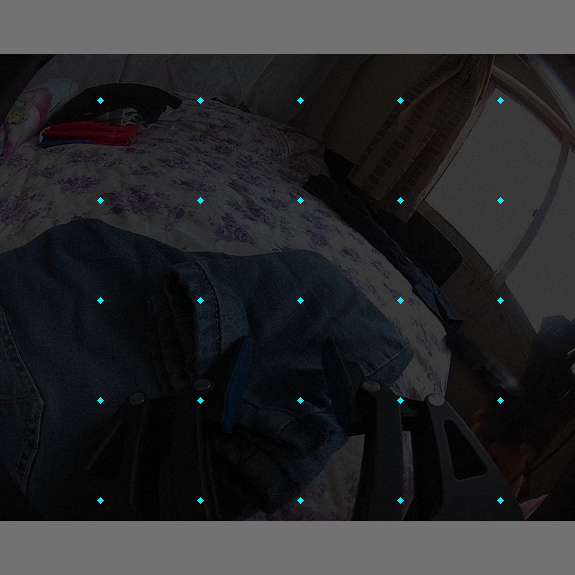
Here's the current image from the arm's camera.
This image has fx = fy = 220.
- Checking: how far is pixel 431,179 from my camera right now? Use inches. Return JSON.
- {"value_in": 23.9}
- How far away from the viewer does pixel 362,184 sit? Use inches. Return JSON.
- {"value_in": 27.6}
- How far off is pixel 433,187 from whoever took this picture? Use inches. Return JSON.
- {"value_in": 29.9}
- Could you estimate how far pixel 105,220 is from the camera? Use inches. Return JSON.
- {"value_in": 5.4}
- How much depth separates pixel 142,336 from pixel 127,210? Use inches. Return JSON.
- {"value_in": 2.6}
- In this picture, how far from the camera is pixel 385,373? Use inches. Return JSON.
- {"value_in": 5.6}
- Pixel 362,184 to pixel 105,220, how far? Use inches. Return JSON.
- {"value_in": 30.7}
